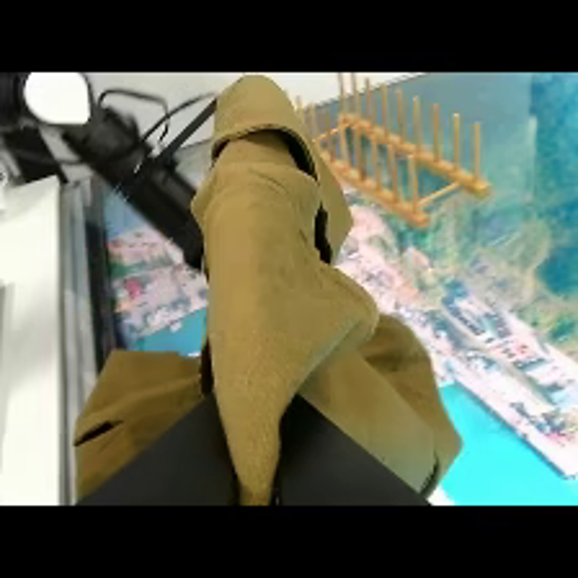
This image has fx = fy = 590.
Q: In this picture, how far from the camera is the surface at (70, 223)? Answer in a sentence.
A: From the viewpoint of this photo, the surface at (70, 223) is 1.010 meters away.
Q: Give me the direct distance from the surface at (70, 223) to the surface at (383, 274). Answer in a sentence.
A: Taking depth into account, the surface at (70, 223) and the surface at (383, 274) are 0.556 meters apart.
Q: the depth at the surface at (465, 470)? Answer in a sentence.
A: The surface at (465, 470) lies at roughly 0.515 meters from the camera.
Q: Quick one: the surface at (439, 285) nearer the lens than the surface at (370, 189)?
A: yes
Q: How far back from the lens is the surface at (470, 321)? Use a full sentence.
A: The distance from the camera to the surface at (470, 321) comes out to 0.649 meters.
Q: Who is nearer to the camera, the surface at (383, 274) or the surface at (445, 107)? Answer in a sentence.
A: In this photo, of the surface at (383, 274) and the surface at (445, 107), the one closer to the camera is the surface at (383, 274).
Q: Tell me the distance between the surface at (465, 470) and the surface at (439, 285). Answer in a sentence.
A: The estimated distance from the surface at (439, 285) to the surface at (465, 470) is 0.258 meters.
